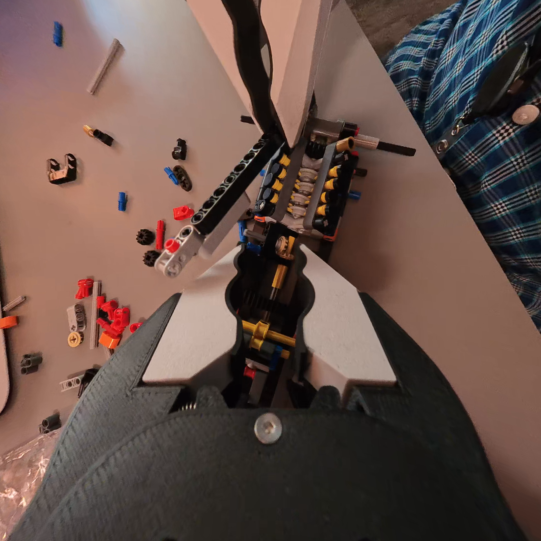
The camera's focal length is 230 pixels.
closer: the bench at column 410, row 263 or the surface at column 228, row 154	the bench at column 410, row 263
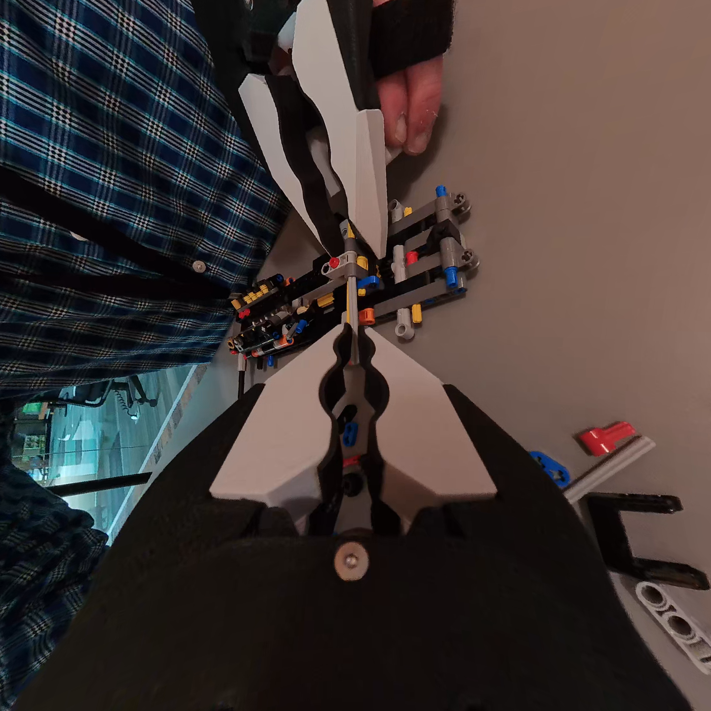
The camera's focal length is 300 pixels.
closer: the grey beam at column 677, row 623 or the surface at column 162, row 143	the grey beam at column 677, row 623
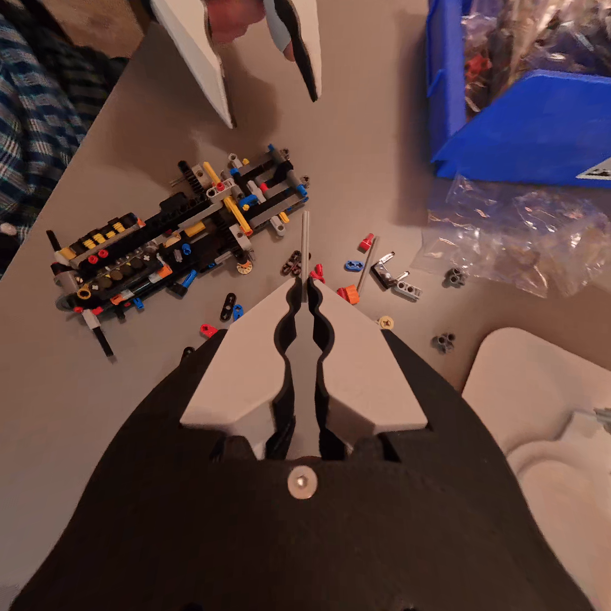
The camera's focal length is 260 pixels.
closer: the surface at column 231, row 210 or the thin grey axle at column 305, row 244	the thin grey axle at column 305, row 244
